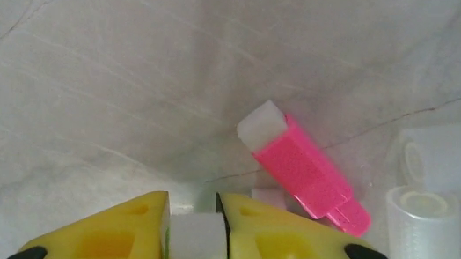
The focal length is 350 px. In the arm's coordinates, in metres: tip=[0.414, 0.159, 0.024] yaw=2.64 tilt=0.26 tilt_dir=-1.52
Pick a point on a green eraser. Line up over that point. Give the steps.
Green eraser: at (194, 247)
Where the gripper would land: (197, 191)
Error right in the picture ≈ 0.004 m
Error up in the picture ≈ 0.008 m (as if seen from straight overhead; perspective puts the point's pixel below the landing spot)
Picture right, in the arm's axes = (cos(yaw), sin(yaw)) = (cos(2.64), sin(2.64)) = (-0.877, 0.481)
Picture up, in the arm's axes = (-sin(yaw), cos(yaw)) = (-0.481, -0.877)
Move = error right · picture right + error up · picture up = 0.004 · (-0.877, 0.481) + 0.008 · (-0.481, -0.877) = (-0.007, -0.005) m
Goal = tip + move = (0.414, 0.159) + (-0.007, -0.005) = (0.407, 0.154) m
Length of the move = √((-0.007)² + (-0.005)²) = 0.009 m
Lined up before moving (within 0.02 m)? 0.009 < 0.02, so yes
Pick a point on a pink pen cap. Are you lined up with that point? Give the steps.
Pink pen cap: at (302, 171)
Where the gripper would land: (197, 191)
Error right in the picture ≈ 0.028 m
Error up in the picture ≈ 0.014 m
Picture right, in the arm's axes = (cos(yaw), sin(yaw)) = (cos(2.64), sin(2.64)) = (-0.877, 0.481)
Picture up, in the arm's axes = (-sin(yaw), cos(yaw)) = (-0.481, -0.877)
Move = error right · picture right + error up · picture up = 0.028 · (-0.877, 0.481) + 0.014 · (-0.481, -0.877) = (-0.031, 0.001) m
Goal = tip + move = (0.414, 0.159) + (-0.031, 0.001) = (0.383, 0.160) m
Length of the move = √((-0.031)² + 0.001²) = 0.031 m
Lined up (within 0.02 m)? 0.031 ≥ 0.02, so no
